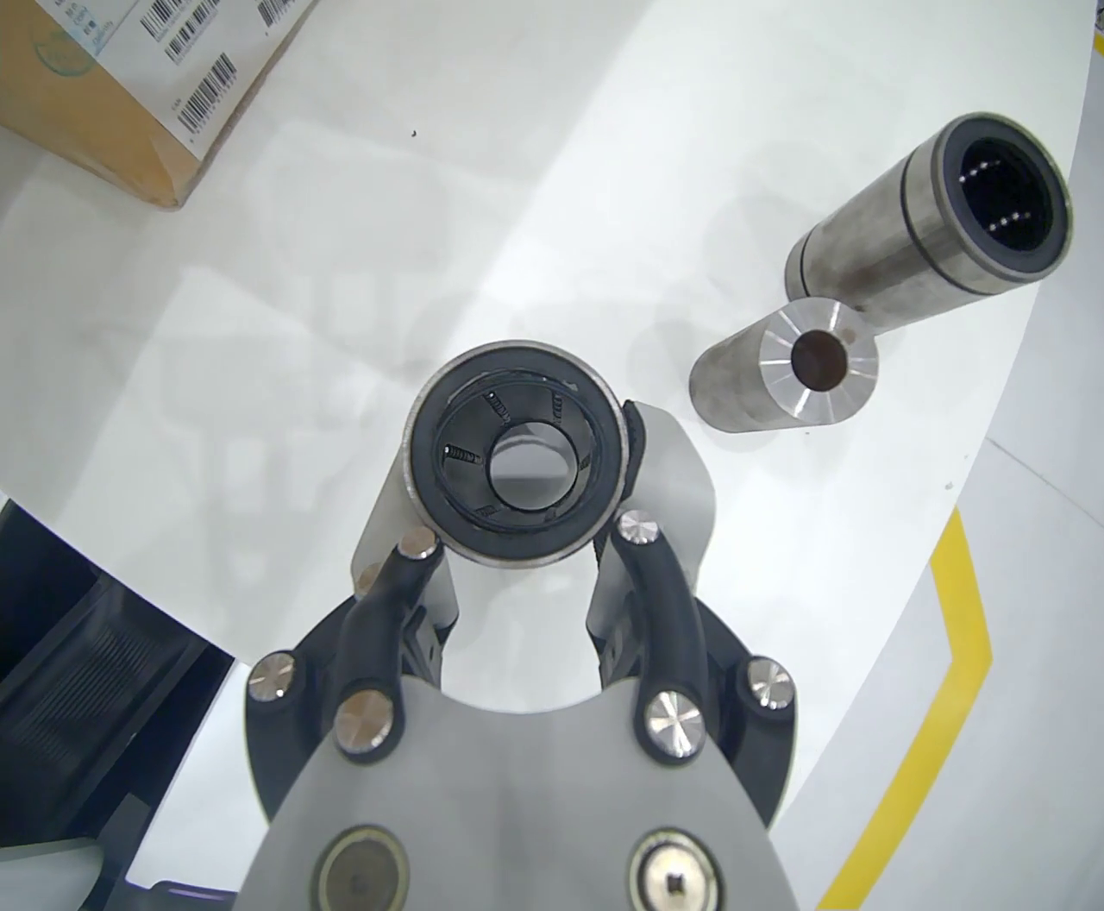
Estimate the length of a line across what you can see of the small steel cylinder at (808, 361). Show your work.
Real size ~ 6.0 cm
Endpoints: (691, 371), (878, 356)
Apparent size = sqrt((878 - 691)**2 + (371 - 356)**2) = 188 px
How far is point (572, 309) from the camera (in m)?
0.166
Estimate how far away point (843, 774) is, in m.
0.706
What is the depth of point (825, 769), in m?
0.705
